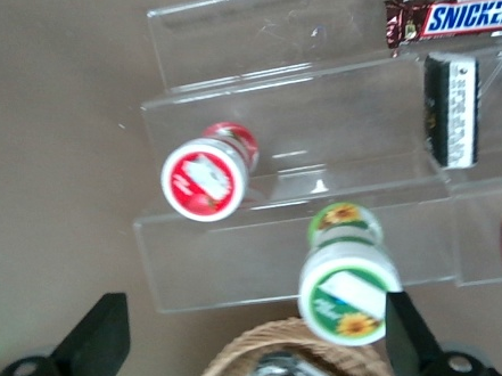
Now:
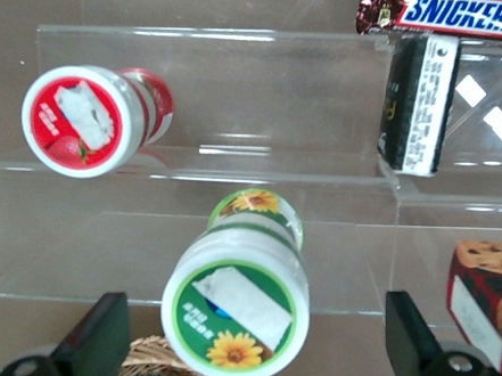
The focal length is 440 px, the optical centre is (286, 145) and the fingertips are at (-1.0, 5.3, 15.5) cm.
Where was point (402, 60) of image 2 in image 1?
[432, 80]
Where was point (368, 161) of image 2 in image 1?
[420, 158]
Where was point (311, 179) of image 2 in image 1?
[378, 187]
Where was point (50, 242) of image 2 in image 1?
[195, 267]
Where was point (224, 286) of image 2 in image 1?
[339, 284]
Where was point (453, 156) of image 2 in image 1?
[490, 139]
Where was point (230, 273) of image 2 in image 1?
[341, 275]
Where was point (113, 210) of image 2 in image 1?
[235, 236]
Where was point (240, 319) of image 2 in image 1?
[354, 304]
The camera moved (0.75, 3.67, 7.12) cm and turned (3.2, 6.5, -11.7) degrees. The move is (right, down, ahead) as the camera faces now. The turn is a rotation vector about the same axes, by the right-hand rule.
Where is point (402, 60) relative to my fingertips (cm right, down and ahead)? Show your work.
Match in image 1: (432, 80)
Lens distortion: small
Without the rotation = (432, 80) rotated by (-3.2, -6.5, 11.7) degrees = (385, 131)
Shift in y = 131 − 60 = 71 px
Pixels from centre = 131 − 145 = -14 px
Depth = (focal length × move down − pixels from centre × move ahead) / shift = (440 × 3.67 − (-14) × 7.12) / 71 = (1614.8 − (-99.68)) / 71 = 1714.48 / 71 = 24.1 cm
Right of the camera = (x − centre x) × depth / focal length = (402 − 286) × 24.1 / 440 = 6.4 cm
Down from the camera = (y − centre y) × depth / focal length = (60 − 145) × 24.1 / 440 = -4.7 cm
From the fingertips = (right, down, depth) − fingertips = (6.4, -4.7, 24.1) − (-1.0, 5.3, 15.5) = (7.4, -10.0, 8.6) cm
Between the fingers? no
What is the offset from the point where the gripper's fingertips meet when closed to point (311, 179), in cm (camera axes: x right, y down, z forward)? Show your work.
Match in image 1: (378, 187)
Lens distortion: small
Without the rotation = (378, 187) rotated by (-3.2, -6.5, 11.7) degrees = (315, 224)
Shift in y = 224 − 179 = 45 px
Pixels from centre = 224 − 145 = 79 px
Depth = (focal length × move down − pixels from centre × move ahead) / shift = (440 × 3.67 − 79 × 7.12) / 45 = (1614.8 − 562.48) / 45 = 1052.32 / 45 = 23.4 cm
Right of the camera = (x − centre x) × depth / focal length = (311 − 286) × 23.4 / 440 = 1.3 cm
Down from the camera = (y − centre y) × depth / focal length = (179 − 145) × 23.4 / 440 = 1.8 cm
From the fingertips = (right, down, depth) − fingertips = (1.3, 1.8, 23.4) − (-1.0, 5.3, 15.5) = (2.3, -3.5, 7.9) cm
Between the fingers? no
